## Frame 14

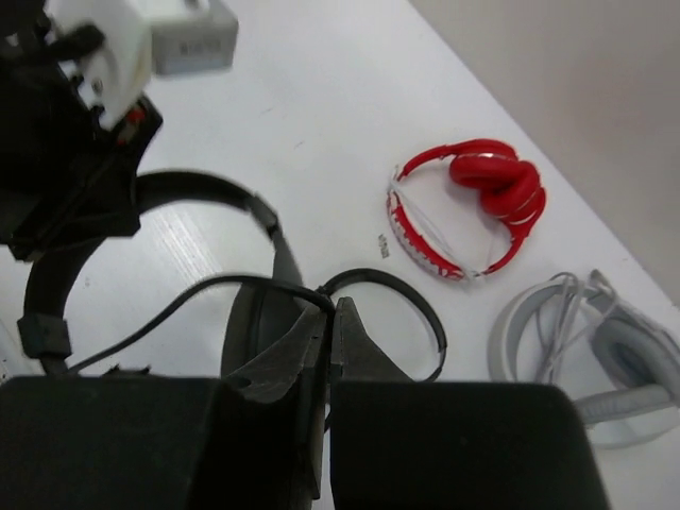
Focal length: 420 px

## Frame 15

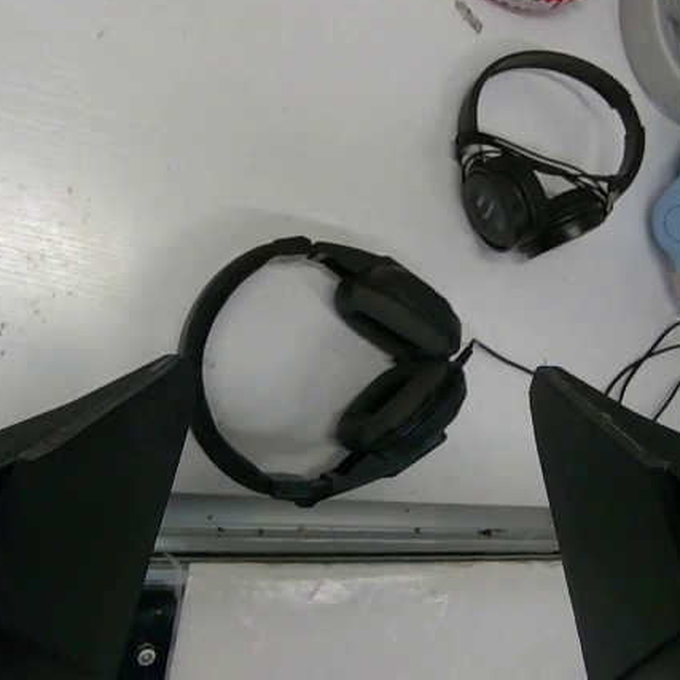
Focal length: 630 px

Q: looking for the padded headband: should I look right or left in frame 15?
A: right
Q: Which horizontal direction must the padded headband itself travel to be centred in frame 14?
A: right
